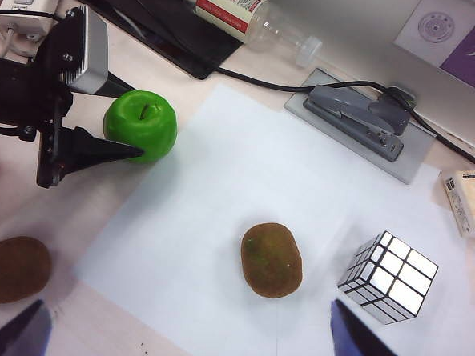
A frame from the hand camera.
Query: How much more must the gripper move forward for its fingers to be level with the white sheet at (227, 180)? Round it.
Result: 0.30 m.
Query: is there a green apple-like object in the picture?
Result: yes, there is
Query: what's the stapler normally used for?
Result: fastening sheets of paper together
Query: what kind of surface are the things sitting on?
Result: they're on a light-colored tabletop partly covered by a white sheet.
